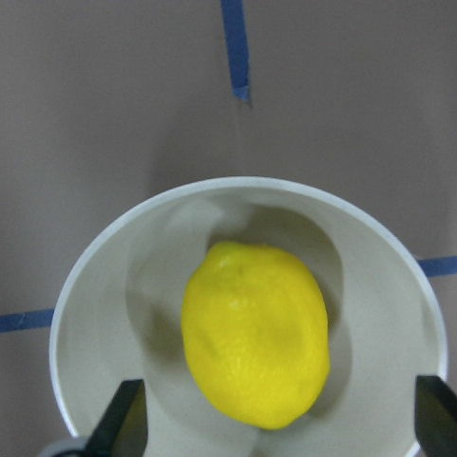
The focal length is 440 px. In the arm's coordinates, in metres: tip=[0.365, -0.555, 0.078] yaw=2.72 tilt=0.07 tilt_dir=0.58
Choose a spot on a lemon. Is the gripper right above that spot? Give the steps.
Lemon: at (254, 333)
Spot straight below the gripper: (275, 358)
Gap right in the image: about -0.009 m
Gap up in the image: about 0.010 m
Image right, in the arm's axes = (cos(yaw), sin(yaw)) = (cos(2.72), sin(2.72)) = (-0.912, 0.409)
Image up, in the arm's axes = (-sin(yaw), cos(yaw)) = (-0.409, -0.912)
Move = gap right * image right + gap up * image up = -0.009 * (-0.912, 0.409) + 0.010 * (-0.409, -0.912) = (0.004, -0.013) m
New position = tip + move = (0.365, -0.555) + (0.004, -0.013) = (0.369, -0.568) m
Distance to move = sqrt(0.004^2 + (-0.013)^2) = 0.014 m
Lined up (within 0.02 m)? 0.014 < 0.02, so yes
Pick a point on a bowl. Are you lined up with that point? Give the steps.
Bowl: at (91, 287)
Spot straight below the gripper: (275, 358)
Gap right in the image: about -0.073 m
Gap up in the image: about 0.033 m
Image right, in the arm's axes = (cos(yaw), sin(yaw)) = (cos(2.72), sin(2.72)) = (-0.912, 0.409)
Image up, in the arm's axes = (-sin(yaw), cos(yaw)) = (-0.409, -0.912)
Move = gap right * image right + gap up * image up = -0.073 * (-0.912, 0.409) + 0.033 * (-0.409, -0.912) = (0.053, -0.060) m
New position = tip + move = (0.365, -0.555) + (0.053, -0.060) = (0.418, -0.615) m
Distance to move = sqrt(0.053^2 + (-0.060)^2) = 0.080 m
Lined up (within 0.02 m)? 0.080 >= 0.02, so no
